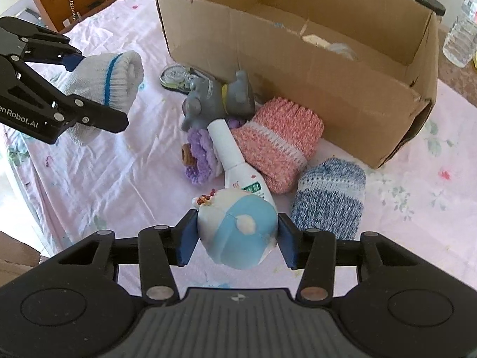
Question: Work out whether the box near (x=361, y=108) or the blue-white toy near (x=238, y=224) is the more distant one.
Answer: the box

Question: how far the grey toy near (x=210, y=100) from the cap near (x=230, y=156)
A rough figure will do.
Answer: 7 cm

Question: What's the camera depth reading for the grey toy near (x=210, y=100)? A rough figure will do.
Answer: 23 cm

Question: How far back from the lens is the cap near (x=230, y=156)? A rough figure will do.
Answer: 20 cm

